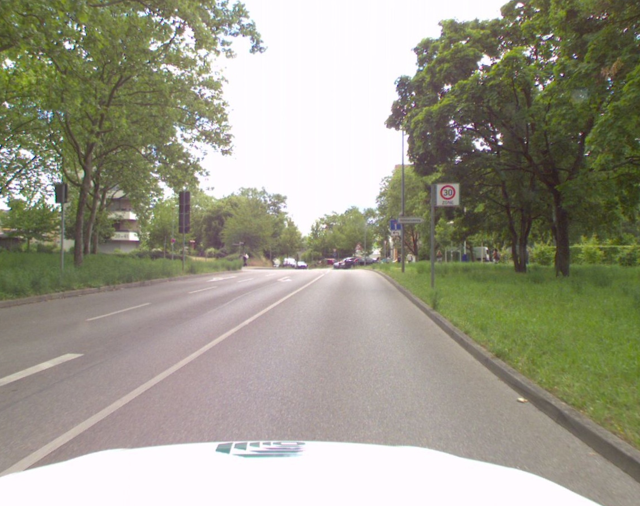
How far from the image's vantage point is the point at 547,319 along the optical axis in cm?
919

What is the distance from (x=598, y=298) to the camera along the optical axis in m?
11.8

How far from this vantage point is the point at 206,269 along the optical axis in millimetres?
28324

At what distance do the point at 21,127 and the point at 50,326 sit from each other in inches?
1140

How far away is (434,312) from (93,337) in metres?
6.27

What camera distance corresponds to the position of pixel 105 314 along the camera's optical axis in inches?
433

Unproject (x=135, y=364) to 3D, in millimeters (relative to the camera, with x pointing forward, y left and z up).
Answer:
(6567, 2297, -1352)

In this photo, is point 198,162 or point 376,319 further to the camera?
point 198,162

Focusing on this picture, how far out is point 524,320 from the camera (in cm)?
906

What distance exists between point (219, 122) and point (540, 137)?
1229 cm

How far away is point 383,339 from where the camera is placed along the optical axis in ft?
28.3

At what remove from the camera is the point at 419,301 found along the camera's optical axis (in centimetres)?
1294

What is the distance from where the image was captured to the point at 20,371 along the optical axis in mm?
6116

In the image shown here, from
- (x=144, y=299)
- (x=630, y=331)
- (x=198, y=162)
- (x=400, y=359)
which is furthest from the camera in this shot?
(x=198, y=162)

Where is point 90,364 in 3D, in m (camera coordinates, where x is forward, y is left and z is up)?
(6.63, 2.91, -1.38)

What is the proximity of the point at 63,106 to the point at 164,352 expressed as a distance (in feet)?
21.1

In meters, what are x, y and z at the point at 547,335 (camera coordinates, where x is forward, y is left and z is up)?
(7.95, -3.02, -1.10)

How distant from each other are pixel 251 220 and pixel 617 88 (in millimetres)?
56100

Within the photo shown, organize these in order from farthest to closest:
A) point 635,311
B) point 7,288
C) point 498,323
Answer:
1. point 7,288
2. point 635,311
3. point 498,323

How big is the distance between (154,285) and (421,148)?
10.2 metres

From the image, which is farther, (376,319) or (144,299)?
(144,299)

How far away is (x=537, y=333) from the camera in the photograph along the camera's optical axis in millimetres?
8071
